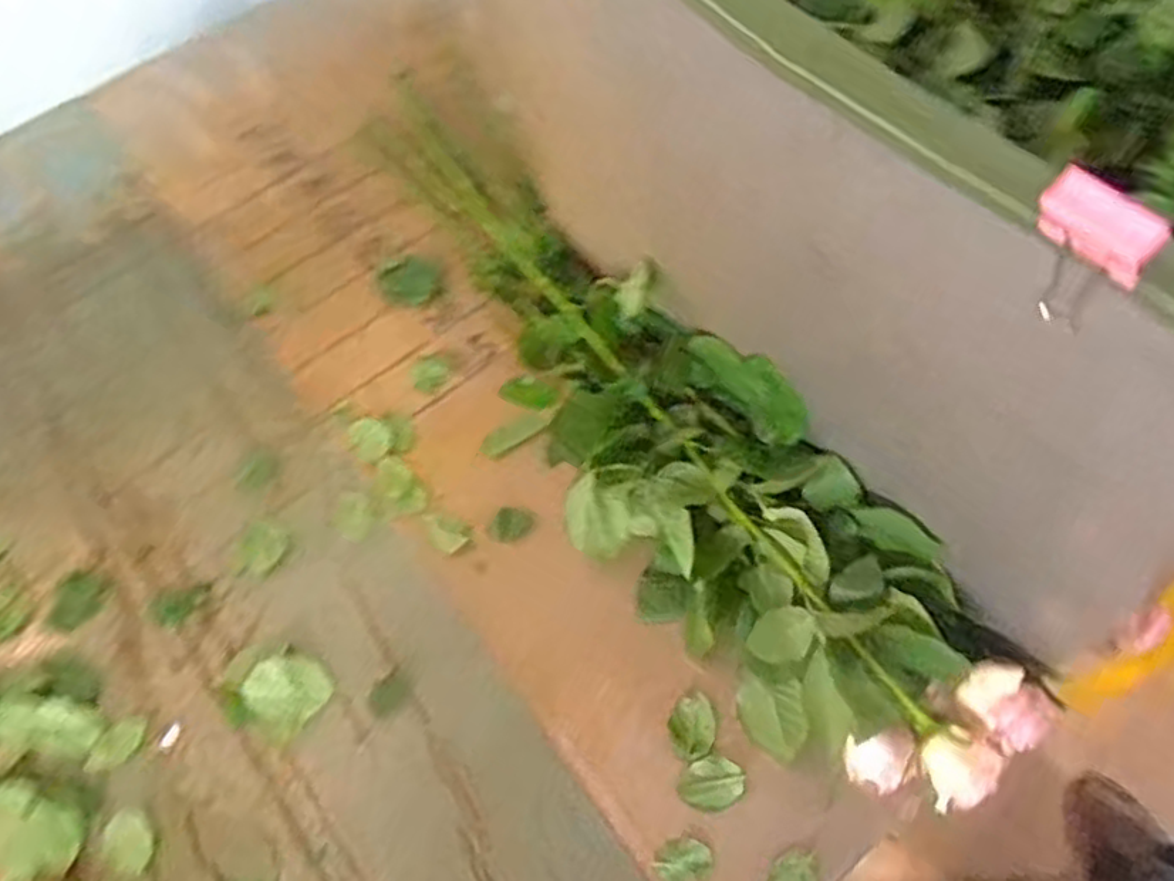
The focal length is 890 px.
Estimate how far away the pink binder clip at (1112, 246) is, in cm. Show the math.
Endpoints: (1128, 189), (1038, 313)
Physical span ≈ 4.5 cm
Apparent span = √((1128 - 1038)² + (313 - 189)²) = 153 px
Distance from the camera = focal length × physical span / apparent span = 890 × 4.5 / 153 = 26.2 cm
